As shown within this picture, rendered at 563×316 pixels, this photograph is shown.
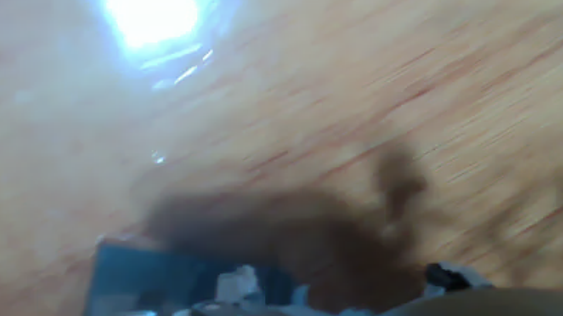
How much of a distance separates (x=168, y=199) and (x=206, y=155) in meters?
0.030

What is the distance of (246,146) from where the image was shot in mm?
331

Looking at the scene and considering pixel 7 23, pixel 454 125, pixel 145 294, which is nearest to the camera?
pixel 7 23

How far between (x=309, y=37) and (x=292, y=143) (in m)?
0.055

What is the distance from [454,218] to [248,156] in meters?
0.116

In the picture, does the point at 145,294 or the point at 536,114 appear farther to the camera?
the point at 536,114

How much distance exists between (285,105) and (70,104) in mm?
110

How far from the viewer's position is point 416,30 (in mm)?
339

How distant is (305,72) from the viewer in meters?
0.332

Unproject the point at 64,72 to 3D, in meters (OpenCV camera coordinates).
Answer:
(-0.108, -0.042, 0.312)

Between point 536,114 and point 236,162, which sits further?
point 536,114

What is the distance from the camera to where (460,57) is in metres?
0.344

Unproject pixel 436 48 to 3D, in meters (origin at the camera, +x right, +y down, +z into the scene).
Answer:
(0.080, -0.057, 0.342)

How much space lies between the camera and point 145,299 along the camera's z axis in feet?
1.075

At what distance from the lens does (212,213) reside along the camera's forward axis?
332mm

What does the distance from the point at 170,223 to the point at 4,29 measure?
12.7cm

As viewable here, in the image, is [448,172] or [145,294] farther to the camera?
[448,172]

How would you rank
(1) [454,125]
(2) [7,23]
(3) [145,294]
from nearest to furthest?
(2) [7,23] < (3) [145,294] < (1) [454,125]

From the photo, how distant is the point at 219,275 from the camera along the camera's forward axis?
1.091ft

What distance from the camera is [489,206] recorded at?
0.356 m

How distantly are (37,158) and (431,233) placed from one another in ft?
0.688

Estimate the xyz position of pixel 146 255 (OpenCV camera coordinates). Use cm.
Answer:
(-6.9, 5.0, 32.6)

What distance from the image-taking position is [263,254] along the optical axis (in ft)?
1.113
